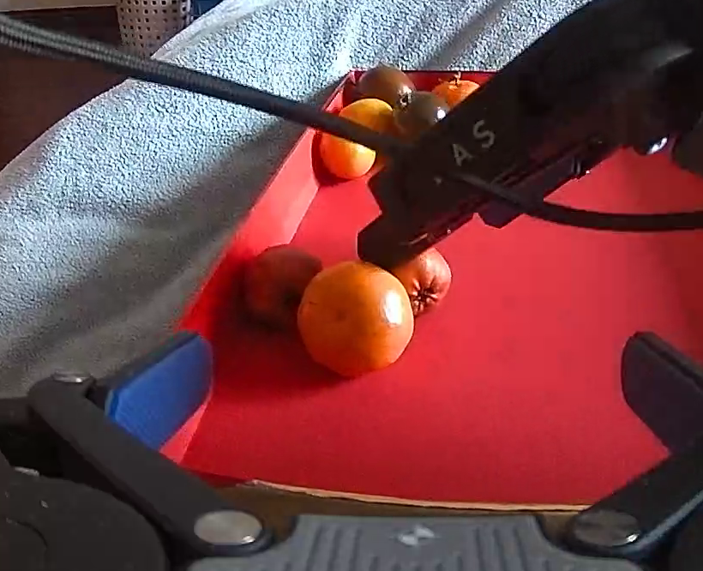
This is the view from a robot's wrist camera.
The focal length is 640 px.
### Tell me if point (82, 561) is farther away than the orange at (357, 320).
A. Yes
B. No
B.

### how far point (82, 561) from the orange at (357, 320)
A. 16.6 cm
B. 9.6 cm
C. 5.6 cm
A.

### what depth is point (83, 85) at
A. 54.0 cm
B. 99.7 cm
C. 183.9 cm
C.

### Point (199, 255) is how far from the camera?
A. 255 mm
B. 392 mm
B.

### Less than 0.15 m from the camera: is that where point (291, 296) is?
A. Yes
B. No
B.

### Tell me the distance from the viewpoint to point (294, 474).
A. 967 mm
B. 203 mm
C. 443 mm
B.

